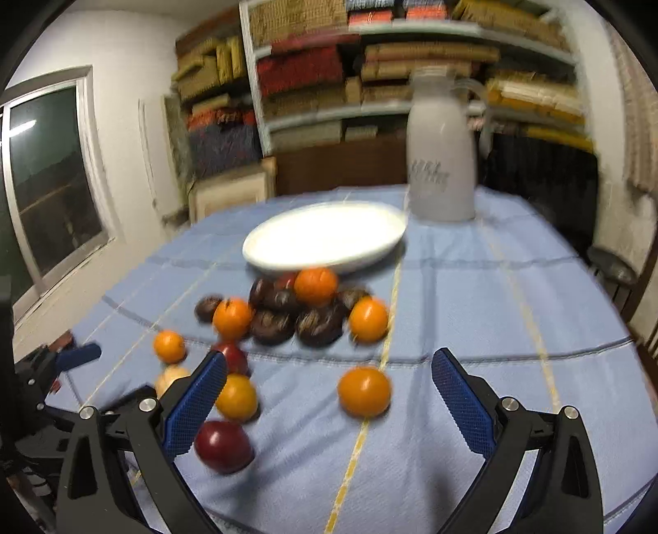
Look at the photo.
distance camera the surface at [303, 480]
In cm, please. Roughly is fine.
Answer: 12 centimetres
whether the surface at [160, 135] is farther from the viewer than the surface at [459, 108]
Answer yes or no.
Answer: Yes
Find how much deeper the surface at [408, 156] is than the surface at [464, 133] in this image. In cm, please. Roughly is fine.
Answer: 8 centimetres
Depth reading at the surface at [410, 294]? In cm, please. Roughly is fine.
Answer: 27 centimetres
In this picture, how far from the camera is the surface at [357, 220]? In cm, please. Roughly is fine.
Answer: 47 centimetres
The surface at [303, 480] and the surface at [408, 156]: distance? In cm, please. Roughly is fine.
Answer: 50 centimetres
